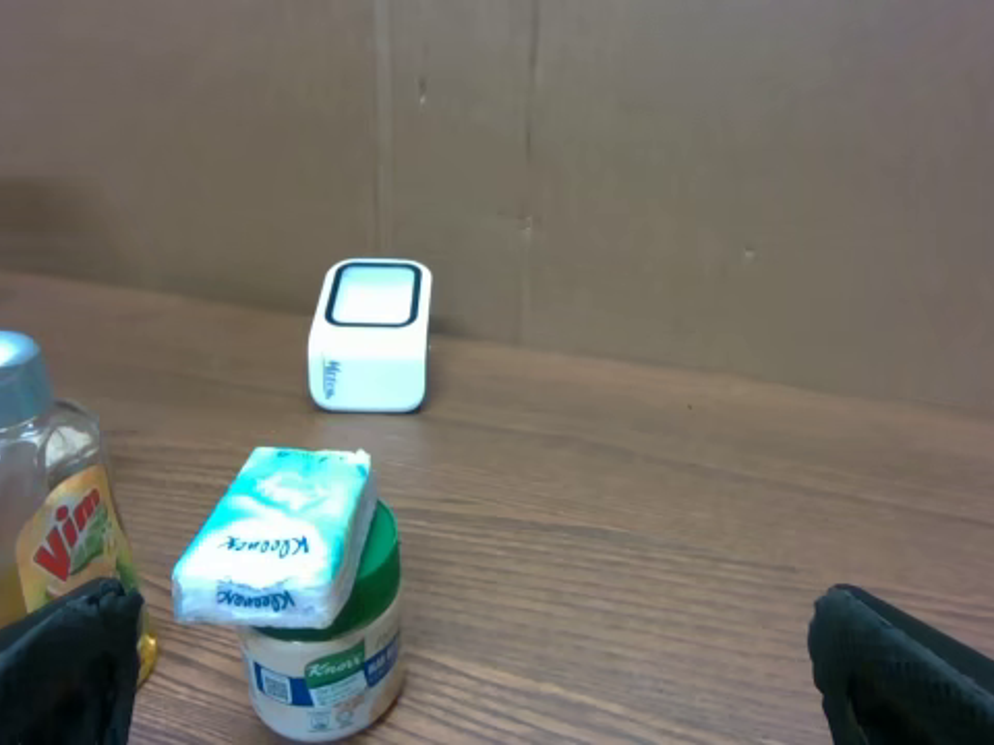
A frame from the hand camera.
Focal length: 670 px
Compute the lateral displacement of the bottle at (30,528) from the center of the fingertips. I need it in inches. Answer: 6.5 to the left
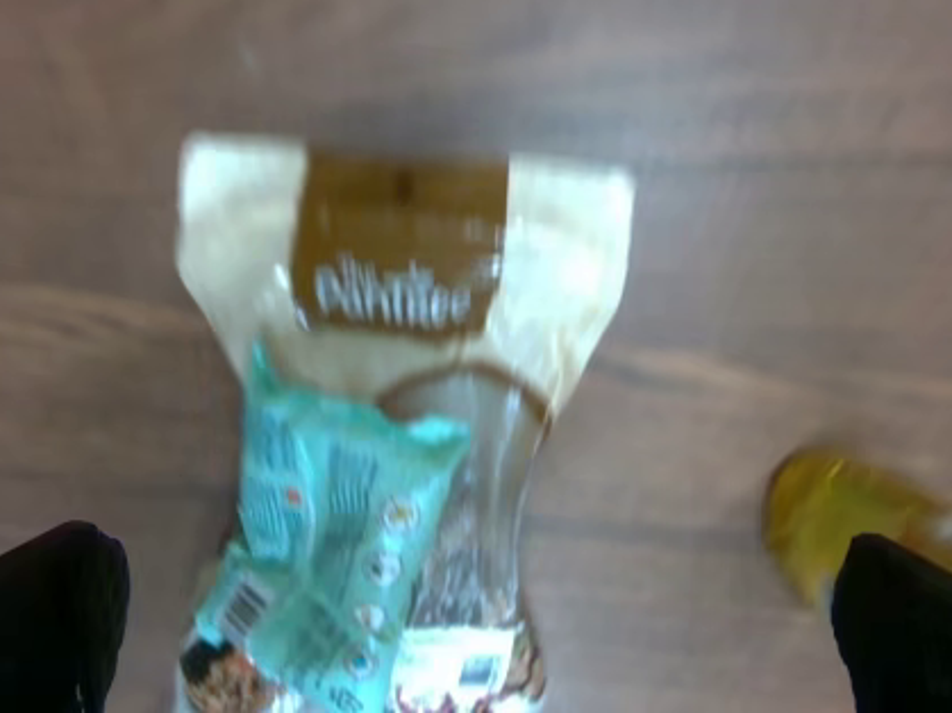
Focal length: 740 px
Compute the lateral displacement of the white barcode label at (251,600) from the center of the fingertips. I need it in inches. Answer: 3.1 to the left
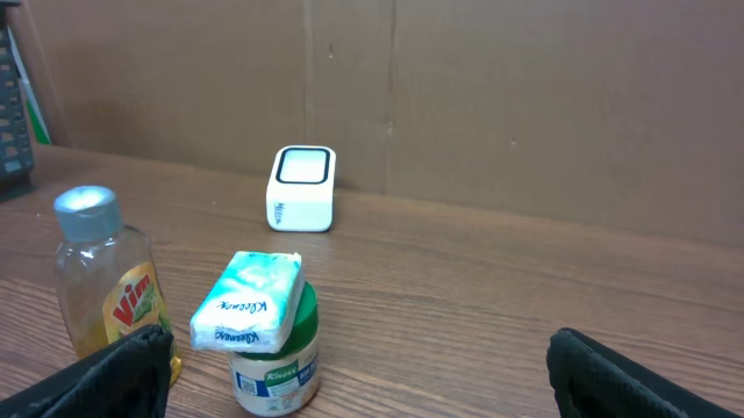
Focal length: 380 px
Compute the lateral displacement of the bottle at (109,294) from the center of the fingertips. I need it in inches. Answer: 6.5 to the left
